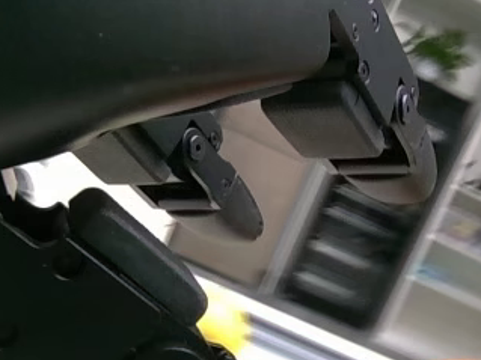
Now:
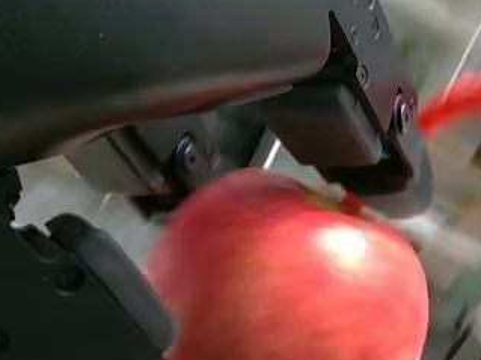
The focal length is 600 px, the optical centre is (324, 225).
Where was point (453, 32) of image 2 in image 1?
out of view
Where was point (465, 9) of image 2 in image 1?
out of view
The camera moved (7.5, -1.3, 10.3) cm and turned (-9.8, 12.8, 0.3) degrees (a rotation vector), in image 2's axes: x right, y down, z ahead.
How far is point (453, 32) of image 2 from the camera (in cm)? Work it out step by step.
Same point in image 1: out of view, so can't triangulate
Depth by eye: about 398.4 cm
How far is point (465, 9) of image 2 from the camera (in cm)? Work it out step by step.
Same point in image 1: out of view, so can't triangulate
Depth by eye: about 393.5 cm
